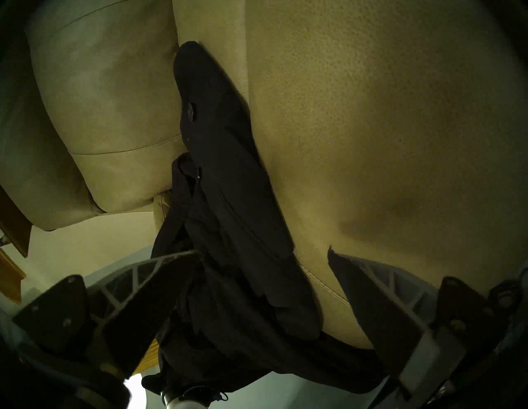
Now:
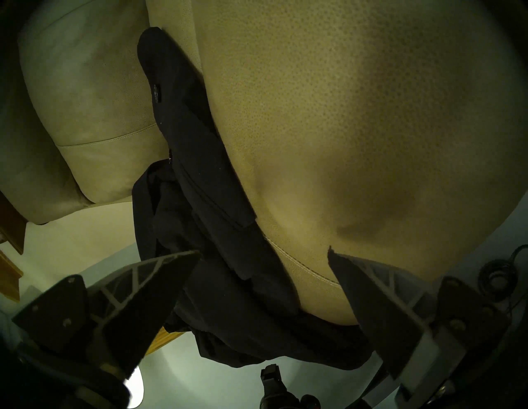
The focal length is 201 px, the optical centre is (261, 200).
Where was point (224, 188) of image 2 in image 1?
[267, 218]
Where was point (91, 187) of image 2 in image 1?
[105, 197]
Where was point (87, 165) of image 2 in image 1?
[103, 175]
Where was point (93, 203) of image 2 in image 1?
[105, 212]
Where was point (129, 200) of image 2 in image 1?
[144, 209]
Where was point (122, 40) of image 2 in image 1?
[147, 51]
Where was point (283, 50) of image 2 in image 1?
[376, 109]
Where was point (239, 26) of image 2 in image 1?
[322, 71]
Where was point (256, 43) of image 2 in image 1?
[342, 94]
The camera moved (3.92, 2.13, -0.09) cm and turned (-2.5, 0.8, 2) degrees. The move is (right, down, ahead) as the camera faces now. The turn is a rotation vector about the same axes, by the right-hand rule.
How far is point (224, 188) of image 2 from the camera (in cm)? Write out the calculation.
In image 1: (267, 218)
Lens distortion: small
Corrected for the turn = (267, 218) rotated by (2.5, -0.8, -2) degrees = (265, 209)
Shift in x = 265 - 224 = 41 px
Pixels from centre = 265 - 261 = 4 px
Depth = (focal length * move right - pixels from centre * move ahead) / shift = (201 * 3.92 - 4 * (-0.09)) / 41 = (787.92 - (-0.36)) / 41 = 788.28 / 41 = 19.2 cm
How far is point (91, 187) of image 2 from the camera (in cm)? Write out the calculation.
In image 1: (105, 197)
Lens distortion: too large to triangulate
Estimated depth ~ 52.2 cm
